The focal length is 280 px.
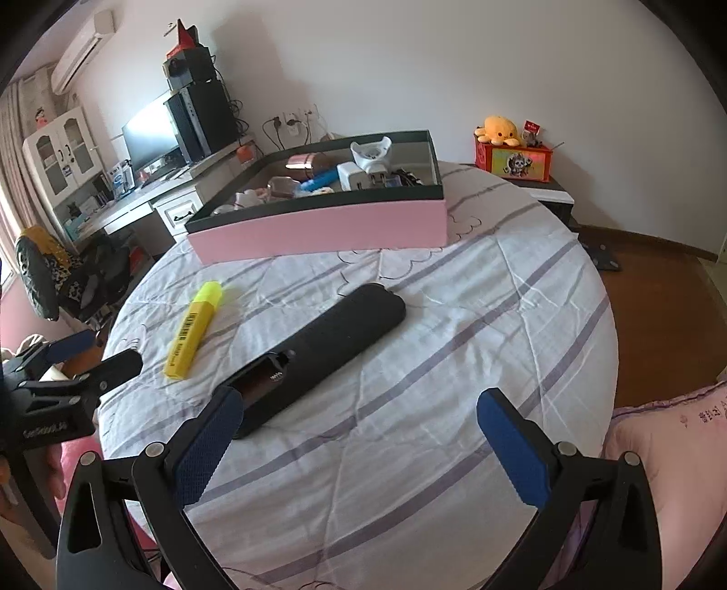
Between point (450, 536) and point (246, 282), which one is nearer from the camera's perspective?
point (450, 536)

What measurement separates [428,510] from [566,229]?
29.0cm

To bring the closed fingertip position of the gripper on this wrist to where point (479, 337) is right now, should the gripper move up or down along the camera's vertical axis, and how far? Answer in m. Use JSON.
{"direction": "up", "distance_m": 0.020}

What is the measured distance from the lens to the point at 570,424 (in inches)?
4.39

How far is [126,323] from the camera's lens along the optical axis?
25.7cm

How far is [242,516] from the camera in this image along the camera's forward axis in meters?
0.112

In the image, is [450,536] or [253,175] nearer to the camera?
[450,536]

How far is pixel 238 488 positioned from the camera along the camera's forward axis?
125mm

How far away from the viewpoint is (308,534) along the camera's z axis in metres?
0.103

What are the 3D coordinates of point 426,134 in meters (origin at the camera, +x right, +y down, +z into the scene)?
(0.103, -0.265, 0.350)

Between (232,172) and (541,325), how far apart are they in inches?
52.16

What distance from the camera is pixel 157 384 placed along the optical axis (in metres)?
0.187

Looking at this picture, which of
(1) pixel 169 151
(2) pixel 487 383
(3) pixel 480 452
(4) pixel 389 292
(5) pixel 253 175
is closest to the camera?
(3) pixel 480 452

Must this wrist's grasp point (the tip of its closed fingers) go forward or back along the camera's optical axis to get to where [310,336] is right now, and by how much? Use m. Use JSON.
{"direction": "forward", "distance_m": 0.051}

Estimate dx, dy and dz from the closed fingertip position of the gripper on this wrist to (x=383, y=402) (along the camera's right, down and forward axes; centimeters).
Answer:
(1.3, 1.4, 2.0)

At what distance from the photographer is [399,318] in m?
0.184

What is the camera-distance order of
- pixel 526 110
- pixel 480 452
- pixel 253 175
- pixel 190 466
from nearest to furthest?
1. pixel 190 466
2. pixel 480 452
3. pixel 253 175
4. pixel 526 110

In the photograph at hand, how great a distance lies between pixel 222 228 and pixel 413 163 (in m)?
0.298

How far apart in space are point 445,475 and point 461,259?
0.167 meters

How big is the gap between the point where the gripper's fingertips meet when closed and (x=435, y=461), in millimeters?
54

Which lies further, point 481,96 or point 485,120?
point 485,120

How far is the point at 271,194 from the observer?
1.052 ft

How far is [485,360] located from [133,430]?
0.266 meters

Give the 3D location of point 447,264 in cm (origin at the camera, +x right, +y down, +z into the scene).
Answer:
(7.2, -3.8, 21.7)

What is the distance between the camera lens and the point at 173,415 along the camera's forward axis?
0.164m

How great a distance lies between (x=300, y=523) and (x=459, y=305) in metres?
0.167

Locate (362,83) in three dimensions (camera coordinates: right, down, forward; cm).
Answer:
(2.1, -102.8, 95.6)
